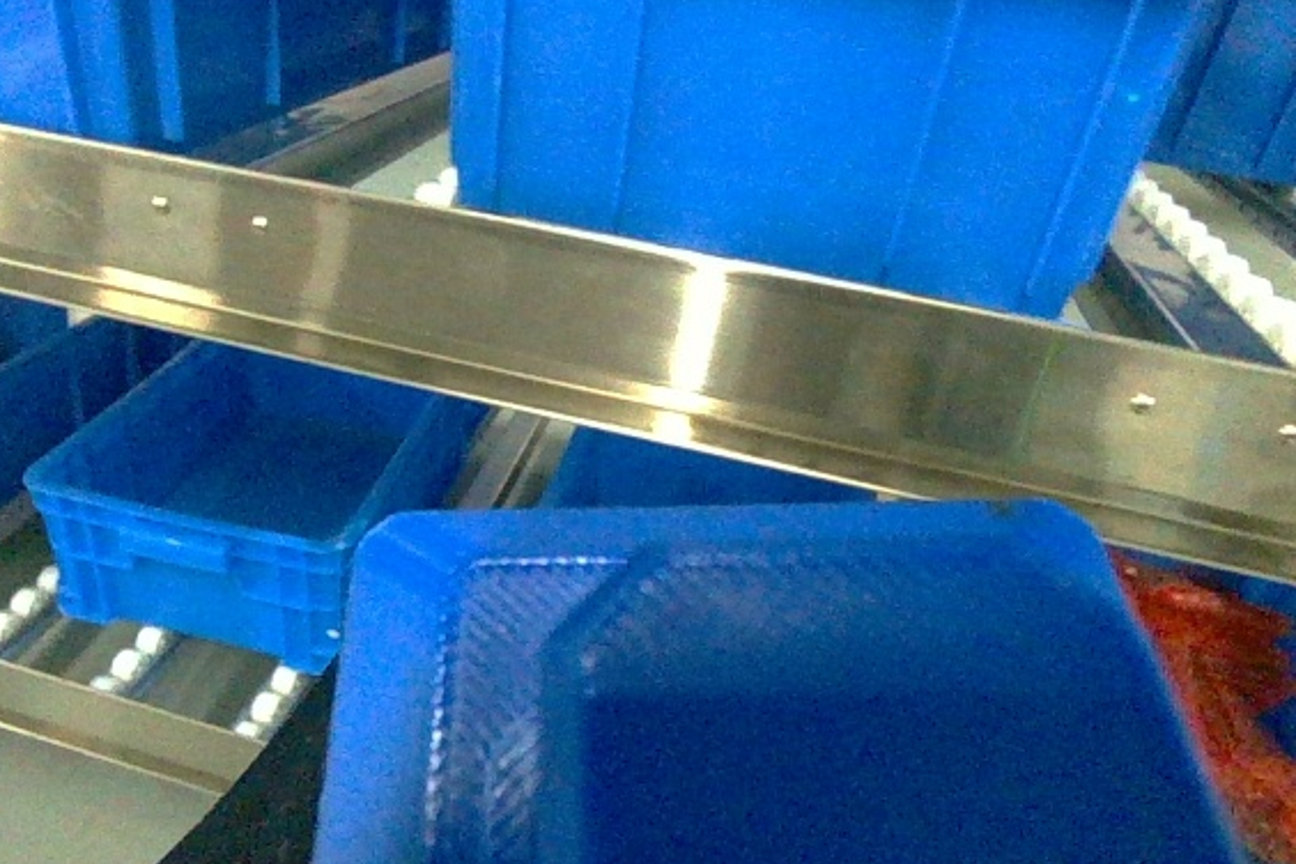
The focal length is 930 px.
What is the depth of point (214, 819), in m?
0.08
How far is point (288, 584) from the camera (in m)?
0.83
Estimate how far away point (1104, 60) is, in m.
0.38
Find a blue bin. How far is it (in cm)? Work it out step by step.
Pixel: (899, 93)
Edges: (455, 34), (1152, 130)
Apparent span = √((1152 - 455)² + (130 - 34)²) = 704 px
Actual span ≈ 31.1 cm
Depth = focal length · actual span / apparent span = 930 · 31.1 / 704 = 41.1 cm
